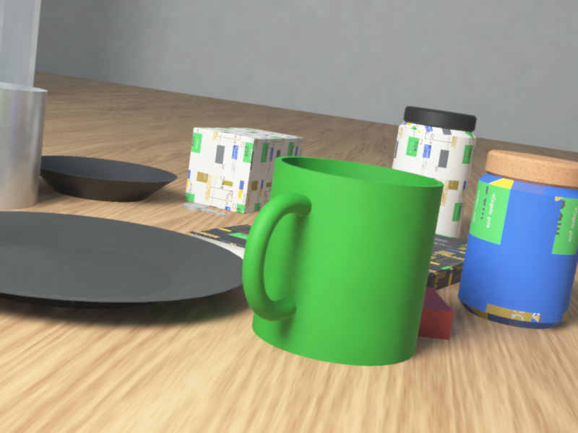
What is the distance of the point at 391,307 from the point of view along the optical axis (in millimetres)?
419

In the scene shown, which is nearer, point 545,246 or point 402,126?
point 545,246

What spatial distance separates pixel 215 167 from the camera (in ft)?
2.67

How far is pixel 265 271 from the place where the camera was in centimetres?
43.8

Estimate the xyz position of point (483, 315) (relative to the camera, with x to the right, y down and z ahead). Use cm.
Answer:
(12.4, 6.3, 54.2)

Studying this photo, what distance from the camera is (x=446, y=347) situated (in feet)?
1.54

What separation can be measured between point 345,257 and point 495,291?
163mm

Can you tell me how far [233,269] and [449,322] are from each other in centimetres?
13.1

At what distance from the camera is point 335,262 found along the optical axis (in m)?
0.41

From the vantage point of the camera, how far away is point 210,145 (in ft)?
2.67

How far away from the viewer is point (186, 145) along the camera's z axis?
137.7 centimetres

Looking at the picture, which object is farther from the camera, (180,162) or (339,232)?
(180,162)

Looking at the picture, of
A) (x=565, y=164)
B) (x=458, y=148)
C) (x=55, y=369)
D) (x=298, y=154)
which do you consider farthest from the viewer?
(x=298, y=154)

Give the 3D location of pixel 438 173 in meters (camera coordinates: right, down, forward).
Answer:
(0.136, -0.039, 0.772)

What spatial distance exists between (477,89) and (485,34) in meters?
0.21

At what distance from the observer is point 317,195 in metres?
0.41

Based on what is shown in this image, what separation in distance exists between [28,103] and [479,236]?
0.36 meters
